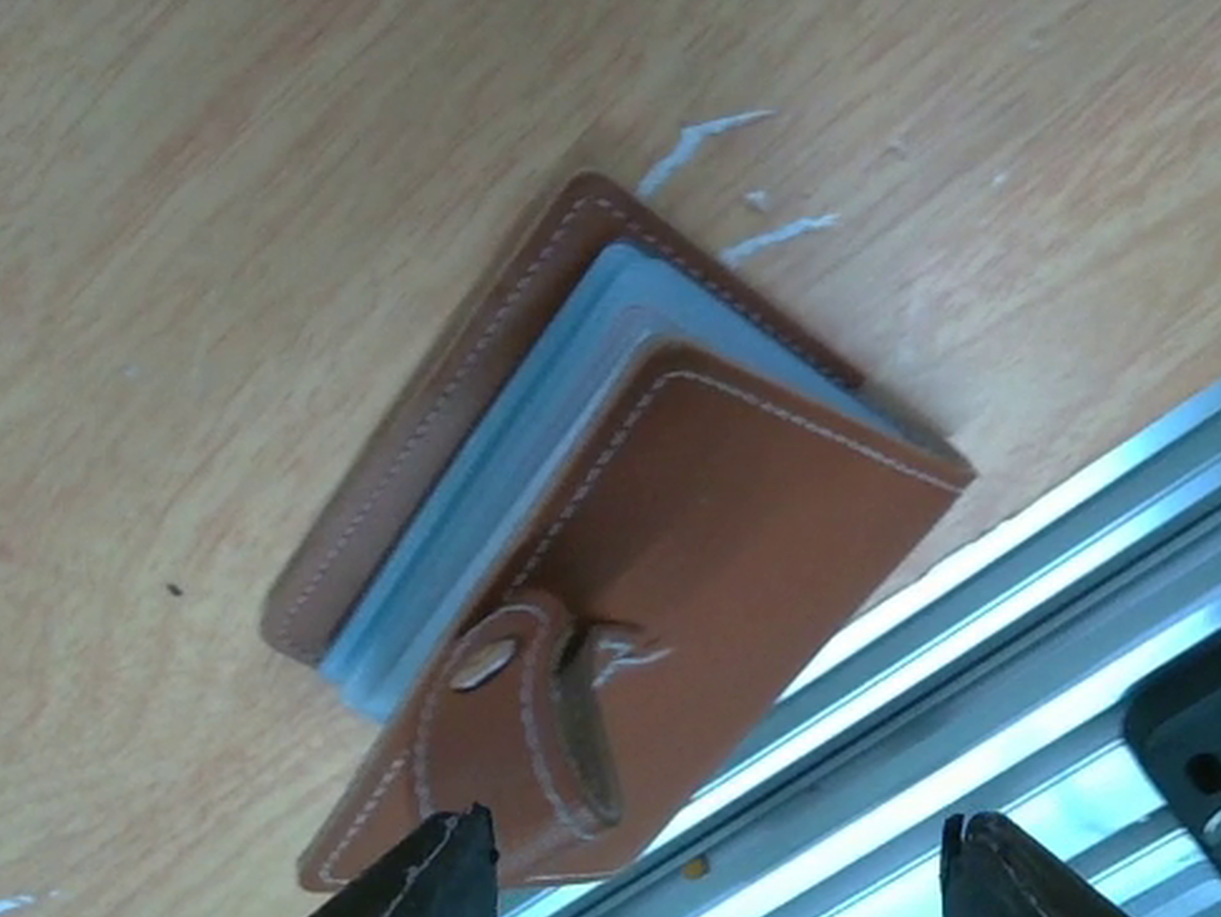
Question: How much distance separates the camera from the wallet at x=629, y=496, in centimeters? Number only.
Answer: 13.4

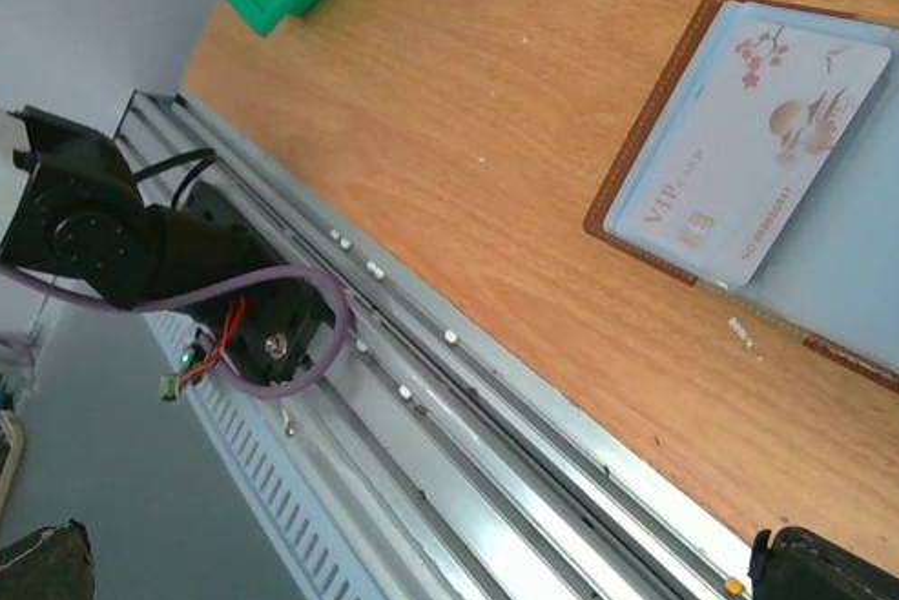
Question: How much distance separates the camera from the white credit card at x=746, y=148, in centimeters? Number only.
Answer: 24.6

